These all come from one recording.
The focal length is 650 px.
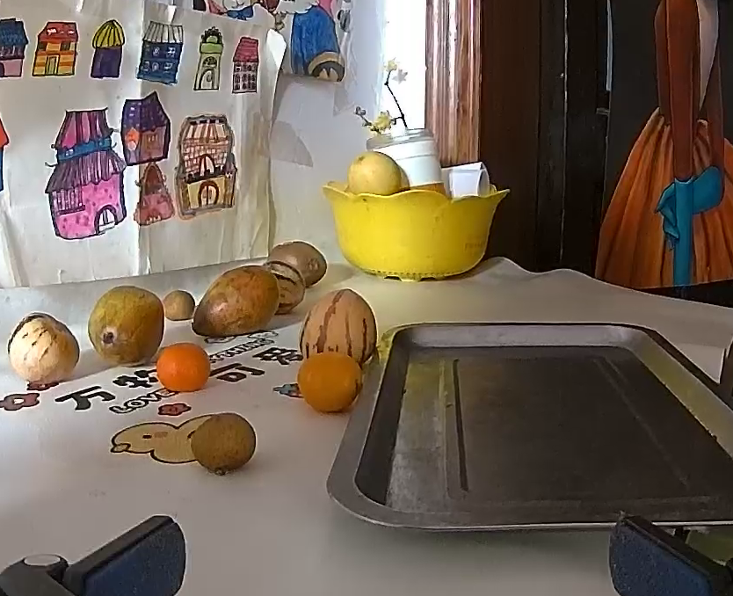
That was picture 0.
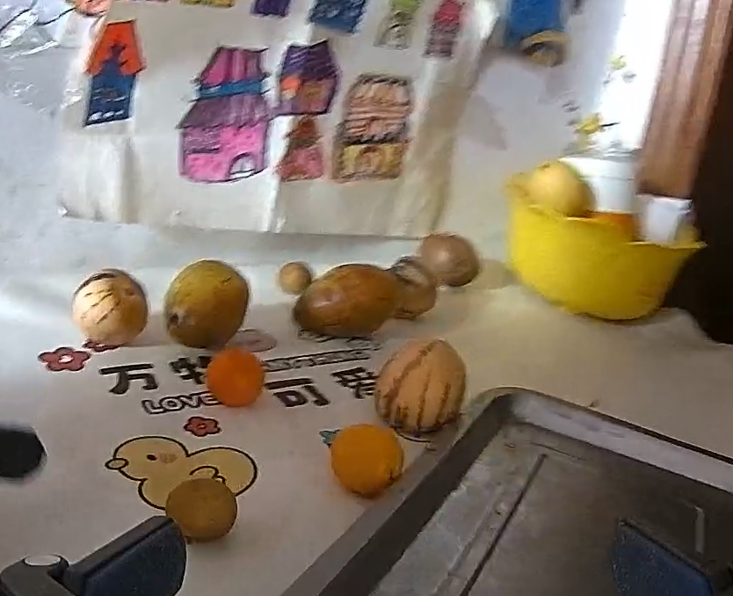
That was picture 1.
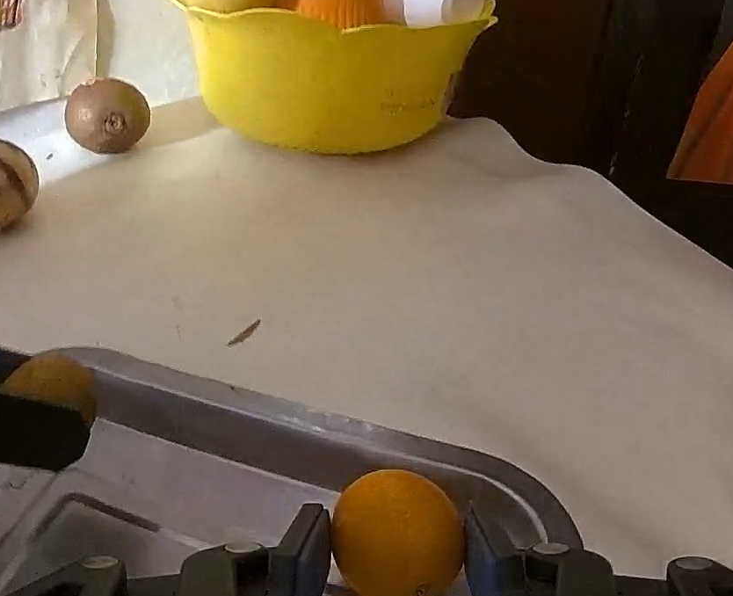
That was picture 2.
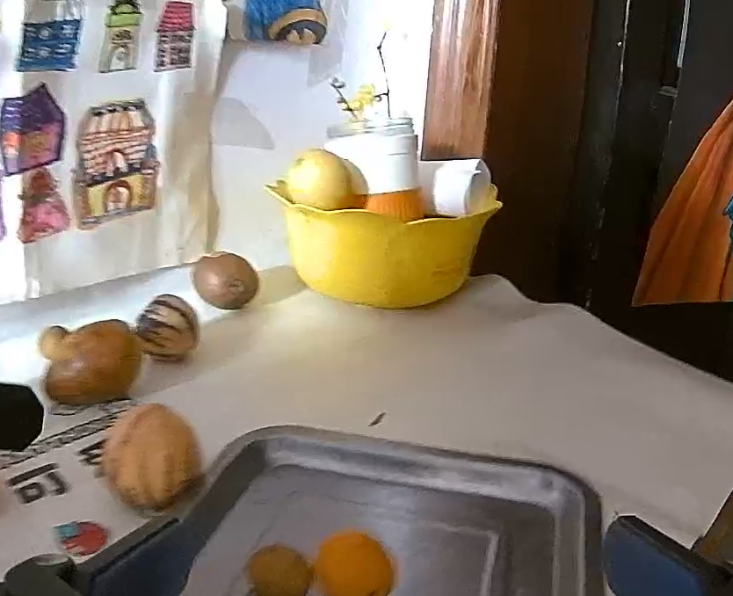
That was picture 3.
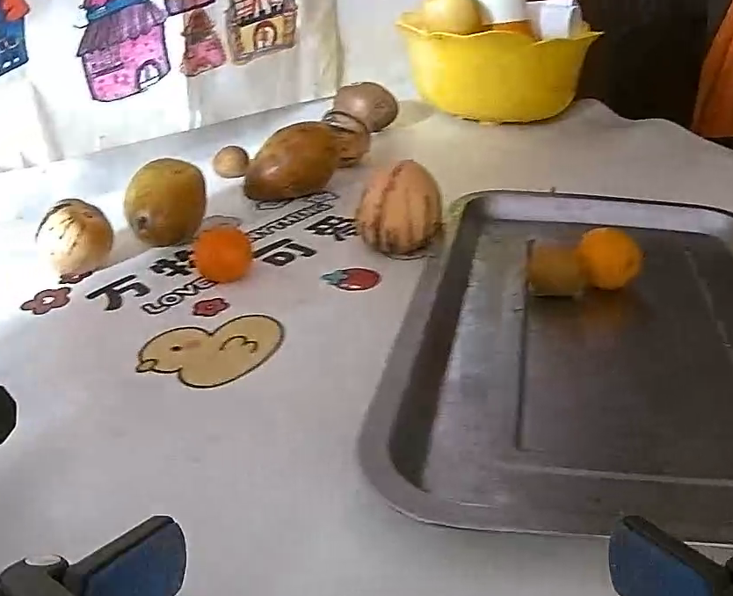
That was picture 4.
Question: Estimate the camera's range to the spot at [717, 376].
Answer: Roughly 0.263 m.

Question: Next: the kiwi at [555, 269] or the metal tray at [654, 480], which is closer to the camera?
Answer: The metal tray.

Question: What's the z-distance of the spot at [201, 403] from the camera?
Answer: Roughly 0.268 m.

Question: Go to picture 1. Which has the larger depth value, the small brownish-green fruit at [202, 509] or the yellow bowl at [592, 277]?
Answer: The yellow bowl.

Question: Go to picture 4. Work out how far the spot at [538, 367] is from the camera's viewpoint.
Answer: Roughly 0.280 m.

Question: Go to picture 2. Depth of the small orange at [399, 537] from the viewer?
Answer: Roughly 0.134 m.

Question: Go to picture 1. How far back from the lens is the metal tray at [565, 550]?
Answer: Roughly 0.286 m.

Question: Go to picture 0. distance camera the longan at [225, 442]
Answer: Roughly 0.283 m.

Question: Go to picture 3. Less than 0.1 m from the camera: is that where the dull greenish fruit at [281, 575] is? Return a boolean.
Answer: False

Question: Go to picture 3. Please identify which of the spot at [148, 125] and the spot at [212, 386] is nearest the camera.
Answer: The spot at [212, 386].

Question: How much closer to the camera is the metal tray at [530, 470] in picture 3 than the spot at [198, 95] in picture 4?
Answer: 0.191 m.

